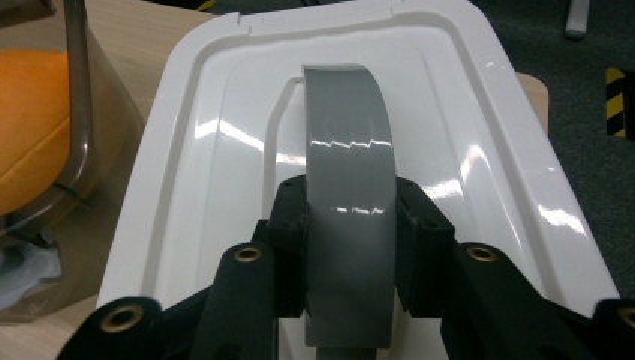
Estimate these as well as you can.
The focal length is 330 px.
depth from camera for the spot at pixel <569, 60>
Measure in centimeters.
It's roughly 127.5cm from the lens.
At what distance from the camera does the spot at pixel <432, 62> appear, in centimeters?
I'd estimate 16.1cm.
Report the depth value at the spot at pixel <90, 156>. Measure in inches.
Roughly 6.5in from the viewpoint.
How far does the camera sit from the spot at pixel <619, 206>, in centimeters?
It's roughly 96.1cm from the lens.
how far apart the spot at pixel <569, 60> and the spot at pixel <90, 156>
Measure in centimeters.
I get 163.8cm.
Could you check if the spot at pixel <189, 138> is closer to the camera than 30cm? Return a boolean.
true
